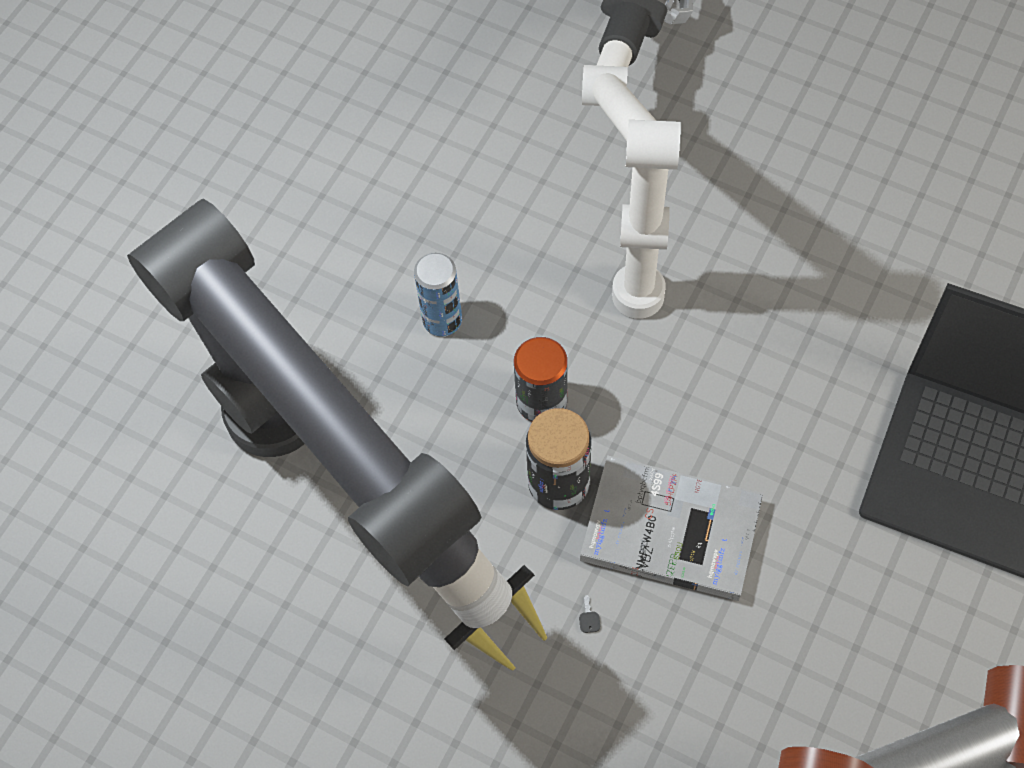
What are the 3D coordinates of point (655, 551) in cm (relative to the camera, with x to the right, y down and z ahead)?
(17.4, 20.3, 179.9)

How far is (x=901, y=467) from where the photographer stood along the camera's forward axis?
1.85 metres

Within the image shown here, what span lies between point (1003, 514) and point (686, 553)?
0.39 meters

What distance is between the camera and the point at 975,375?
185.3cm

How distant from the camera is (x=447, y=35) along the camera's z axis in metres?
2.18

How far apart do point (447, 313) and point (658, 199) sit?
33.5 cm

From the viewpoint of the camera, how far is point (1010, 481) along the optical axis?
1.84 metres

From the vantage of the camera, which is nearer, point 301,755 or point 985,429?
point 301,755

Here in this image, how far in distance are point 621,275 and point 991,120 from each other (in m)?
0.59

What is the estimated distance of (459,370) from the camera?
1.94m

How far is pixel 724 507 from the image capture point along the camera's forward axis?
1.82 m

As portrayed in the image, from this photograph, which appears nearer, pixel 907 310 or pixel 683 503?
pixel 683 503

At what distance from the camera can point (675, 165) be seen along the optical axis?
1.64 meters

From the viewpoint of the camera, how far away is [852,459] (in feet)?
6.13

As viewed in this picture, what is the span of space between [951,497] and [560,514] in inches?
18.99

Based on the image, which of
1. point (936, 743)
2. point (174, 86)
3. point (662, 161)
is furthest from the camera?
point (174, 86)

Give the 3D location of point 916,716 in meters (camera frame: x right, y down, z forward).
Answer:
(0.470, 0.387, 1.726)
